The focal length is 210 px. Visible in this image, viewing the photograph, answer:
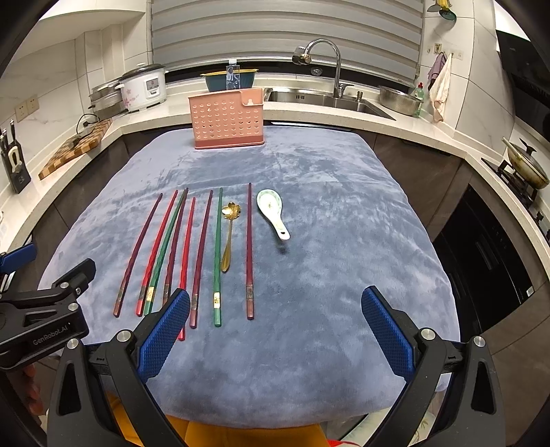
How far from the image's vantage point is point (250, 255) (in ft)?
0.872

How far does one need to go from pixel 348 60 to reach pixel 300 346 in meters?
1.377

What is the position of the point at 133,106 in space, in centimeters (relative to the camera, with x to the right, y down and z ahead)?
(-69.5, -60.6, 73.0)

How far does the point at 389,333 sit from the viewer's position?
0.248 feet

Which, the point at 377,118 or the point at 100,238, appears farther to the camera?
the point at 377,118

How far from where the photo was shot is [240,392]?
0.502ft

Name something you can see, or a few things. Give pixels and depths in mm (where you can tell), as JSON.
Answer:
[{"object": "white ceramic spoon", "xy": [273, 213], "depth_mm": 315}, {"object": "pink perforated utensil holder", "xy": [229, 119], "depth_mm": 459}, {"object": "pan", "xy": [528, 169]}, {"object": "gold spoon", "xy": [228, 237], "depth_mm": 289}, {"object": "rice cooker", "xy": [144, 88], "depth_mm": 686}, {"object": "blue-grey cloth", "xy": [327, 224], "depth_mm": 308}]

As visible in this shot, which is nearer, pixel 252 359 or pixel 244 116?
pixel 252 359

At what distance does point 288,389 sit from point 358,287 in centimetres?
14.2

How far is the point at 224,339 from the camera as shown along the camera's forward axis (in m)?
0.192

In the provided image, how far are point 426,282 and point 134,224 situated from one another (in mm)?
455

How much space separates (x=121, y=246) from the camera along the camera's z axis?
266 mm

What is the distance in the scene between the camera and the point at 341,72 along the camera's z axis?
0.983 metres

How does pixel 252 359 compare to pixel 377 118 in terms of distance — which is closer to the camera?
pixel 252 359

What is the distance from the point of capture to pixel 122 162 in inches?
27.07

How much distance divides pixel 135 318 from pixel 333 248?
0.884 ft

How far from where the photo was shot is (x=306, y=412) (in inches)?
5.49

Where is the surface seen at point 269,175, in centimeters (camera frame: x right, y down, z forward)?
(-1.3, -10.4, 39.4)
